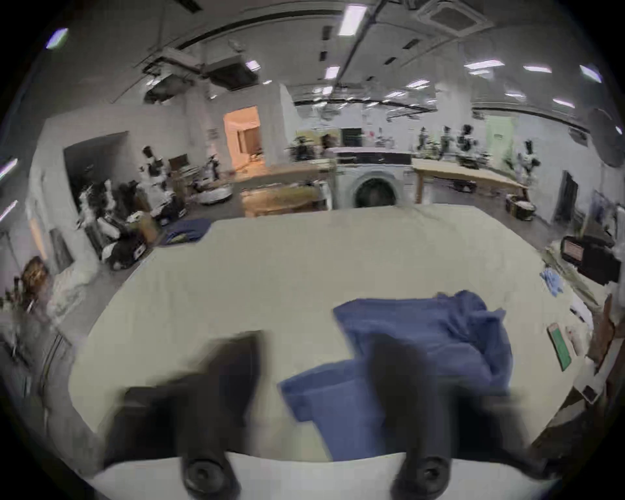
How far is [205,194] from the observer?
323.0cm

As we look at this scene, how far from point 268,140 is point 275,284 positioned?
6.078 meters

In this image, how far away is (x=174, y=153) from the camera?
3.849m

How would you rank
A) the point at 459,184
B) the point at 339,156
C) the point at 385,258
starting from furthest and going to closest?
the point at 459,184 > the point at 339,156 > the point at 385,258

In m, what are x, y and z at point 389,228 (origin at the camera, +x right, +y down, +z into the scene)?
(0.324, -0.094, 0.739)

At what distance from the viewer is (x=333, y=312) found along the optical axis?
1.352 ft

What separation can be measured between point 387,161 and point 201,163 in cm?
568.8

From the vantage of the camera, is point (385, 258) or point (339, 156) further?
point (339, 156)

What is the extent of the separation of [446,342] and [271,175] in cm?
134.8

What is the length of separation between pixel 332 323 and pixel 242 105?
6700 mm

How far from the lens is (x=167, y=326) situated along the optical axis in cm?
37.1

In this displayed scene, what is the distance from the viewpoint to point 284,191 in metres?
1.910

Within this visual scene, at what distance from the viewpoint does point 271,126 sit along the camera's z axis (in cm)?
495.6

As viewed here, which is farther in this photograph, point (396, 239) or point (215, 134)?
point (215, 134)

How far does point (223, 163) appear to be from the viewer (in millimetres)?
5422

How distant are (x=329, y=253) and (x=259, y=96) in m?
6.370

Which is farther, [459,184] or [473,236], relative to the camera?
[459,184]

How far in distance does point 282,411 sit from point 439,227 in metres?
0.878

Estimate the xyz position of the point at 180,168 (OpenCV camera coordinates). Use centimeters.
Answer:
(-358.5, -222.5, 387.5)

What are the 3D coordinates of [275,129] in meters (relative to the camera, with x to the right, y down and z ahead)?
(-1.197, -3.852, 5.018)

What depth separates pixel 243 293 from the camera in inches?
18.89

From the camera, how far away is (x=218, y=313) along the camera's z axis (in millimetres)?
416

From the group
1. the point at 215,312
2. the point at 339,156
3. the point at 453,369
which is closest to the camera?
the point at 453,369
